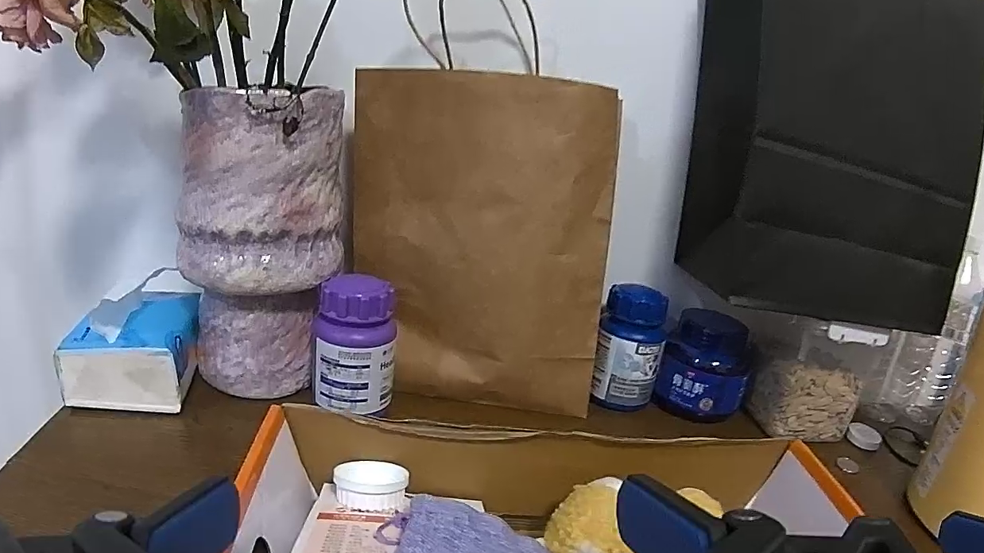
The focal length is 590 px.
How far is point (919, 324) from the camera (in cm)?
39.3
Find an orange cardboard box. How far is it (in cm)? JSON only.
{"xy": [513, 444], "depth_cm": 33.1}
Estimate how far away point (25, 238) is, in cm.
53.8
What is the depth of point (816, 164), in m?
0.366
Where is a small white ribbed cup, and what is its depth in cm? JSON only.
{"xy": [372, 485], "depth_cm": 29.8}
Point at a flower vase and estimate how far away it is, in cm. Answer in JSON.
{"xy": [263, 237], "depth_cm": 39.6}
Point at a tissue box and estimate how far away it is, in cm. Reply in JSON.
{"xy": [132, 345], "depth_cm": 40.3}
